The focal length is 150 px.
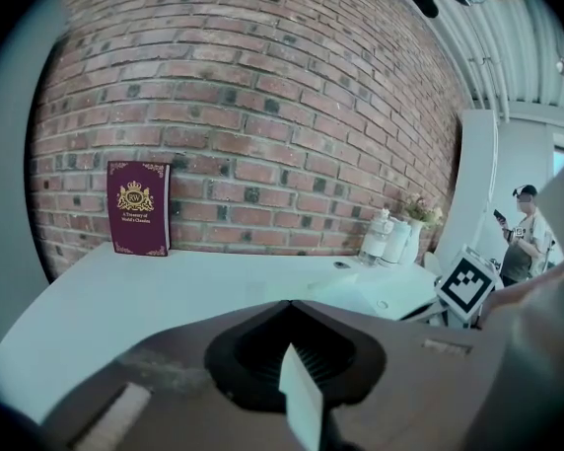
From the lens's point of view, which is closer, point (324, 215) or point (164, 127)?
point (164, 127)

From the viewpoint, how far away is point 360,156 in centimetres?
43.0

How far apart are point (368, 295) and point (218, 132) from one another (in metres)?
0.534

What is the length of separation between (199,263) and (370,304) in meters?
0.410

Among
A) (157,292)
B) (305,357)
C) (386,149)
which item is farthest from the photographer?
(386,149)

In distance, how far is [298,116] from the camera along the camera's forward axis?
0.338m

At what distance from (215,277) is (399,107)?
0.865 m

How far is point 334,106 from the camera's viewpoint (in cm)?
34.9

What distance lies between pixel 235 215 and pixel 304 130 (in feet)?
0.964

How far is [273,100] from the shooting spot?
1.004 ft

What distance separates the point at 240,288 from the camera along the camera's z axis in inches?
11.34

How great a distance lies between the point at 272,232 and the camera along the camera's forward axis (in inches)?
16.89

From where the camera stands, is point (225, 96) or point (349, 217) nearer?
point (225, 96)

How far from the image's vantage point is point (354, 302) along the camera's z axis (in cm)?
28.7

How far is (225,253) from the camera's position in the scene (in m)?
0.403

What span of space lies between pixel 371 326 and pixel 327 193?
1.381 ft

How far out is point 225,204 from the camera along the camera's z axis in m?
0.364

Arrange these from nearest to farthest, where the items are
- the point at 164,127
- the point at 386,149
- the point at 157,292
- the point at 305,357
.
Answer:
the point at 305,357 → the point at 157,292 → the point at 164,127 → the point at 386,149

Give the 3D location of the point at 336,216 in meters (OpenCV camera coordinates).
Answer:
(0.184, -0.030, 0.480)

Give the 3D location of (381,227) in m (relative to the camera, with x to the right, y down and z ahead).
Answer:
(0.320, 0.007, 0.425)

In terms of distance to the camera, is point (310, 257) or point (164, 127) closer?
point (164, 127)

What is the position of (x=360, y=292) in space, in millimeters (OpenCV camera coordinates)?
(193, 167, 323)

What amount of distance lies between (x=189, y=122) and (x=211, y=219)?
9.58 inches
